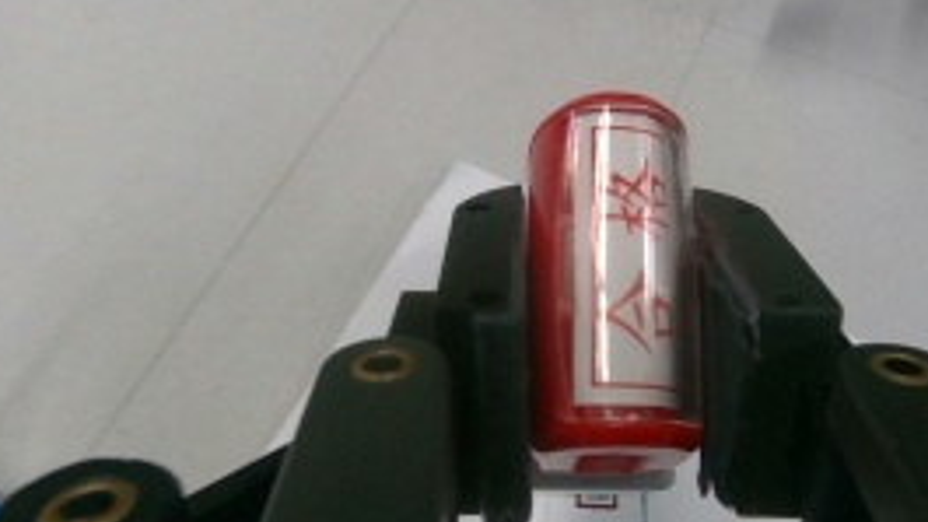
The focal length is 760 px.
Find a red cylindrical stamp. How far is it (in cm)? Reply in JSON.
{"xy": [614, 299], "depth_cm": 9.7}
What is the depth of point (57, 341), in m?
0.186
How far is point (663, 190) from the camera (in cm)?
10.2
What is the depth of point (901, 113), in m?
0.235
